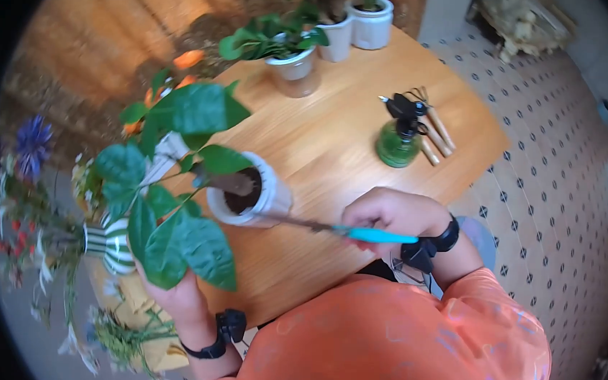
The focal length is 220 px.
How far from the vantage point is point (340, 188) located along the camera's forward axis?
15.18 inches

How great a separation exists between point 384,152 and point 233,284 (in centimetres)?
30.5

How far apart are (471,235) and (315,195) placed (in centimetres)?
54.8

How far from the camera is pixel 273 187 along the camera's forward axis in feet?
1.012

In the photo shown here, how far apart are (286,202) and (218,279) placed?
256mm

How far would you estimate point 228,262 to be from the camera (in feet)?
0.500

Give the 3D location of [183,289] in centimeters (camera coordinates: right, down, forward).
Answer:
(-11.1, 8.9, 16.4)

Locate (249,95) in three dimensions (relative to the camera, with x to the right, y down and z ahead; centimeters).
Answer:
(-13.5, -22.6, 49.0)

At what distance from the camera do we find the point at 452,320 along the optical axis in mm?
152

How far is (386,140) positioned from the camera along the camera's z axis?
1.124 feet

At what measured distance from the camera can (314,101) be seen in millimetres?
445

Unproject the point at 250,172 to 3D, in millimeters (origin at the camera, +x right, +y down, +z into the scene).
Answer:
(-76, -25, 309)

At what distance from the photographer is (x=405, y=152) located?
13.03 inches

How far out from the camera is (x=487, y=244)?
1.736 feet

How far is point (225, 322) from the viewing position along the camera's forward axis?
26.0cm
